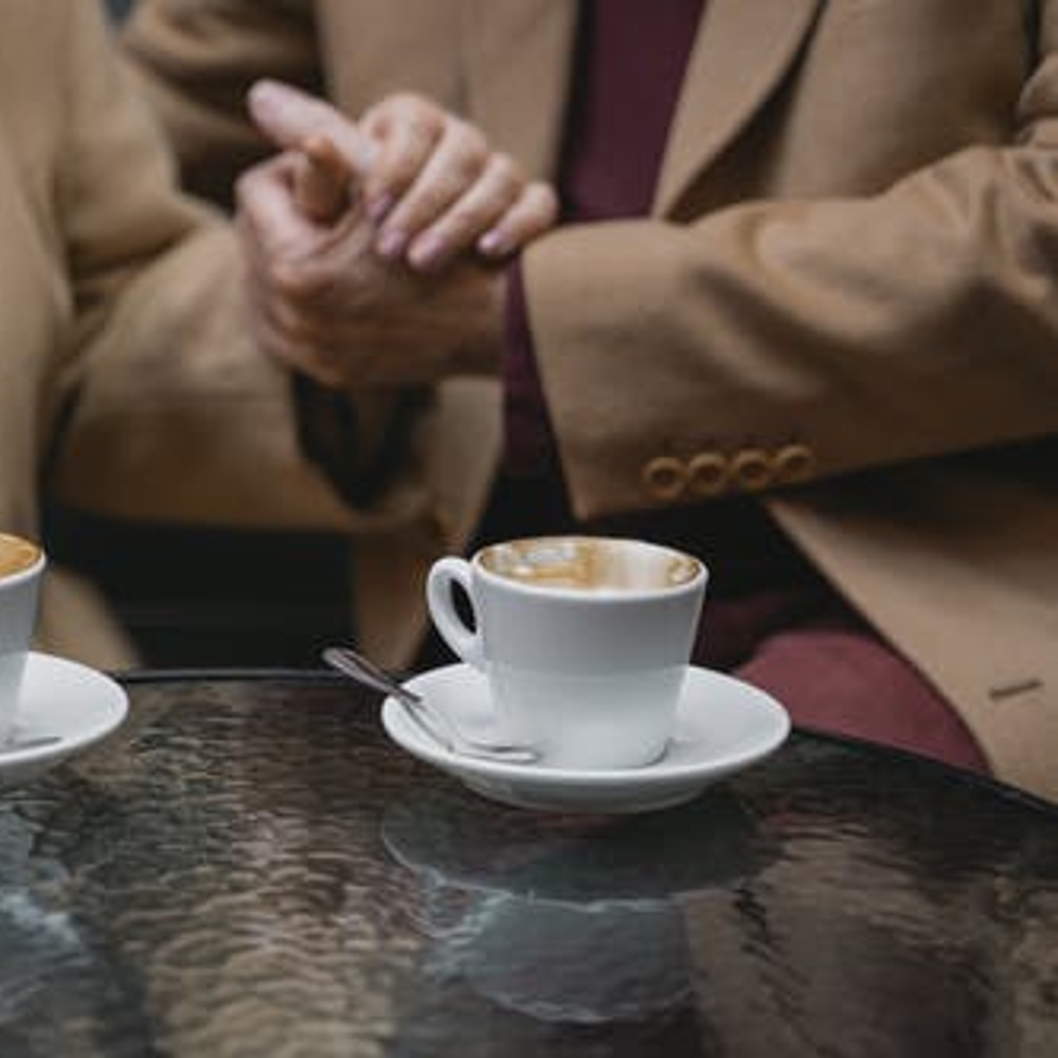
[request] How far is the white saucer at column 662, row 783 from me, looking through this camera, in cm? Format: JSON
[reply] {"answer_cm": 118.6}
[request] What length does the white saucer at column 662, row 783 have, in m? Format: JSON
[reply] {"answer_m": 0.145}
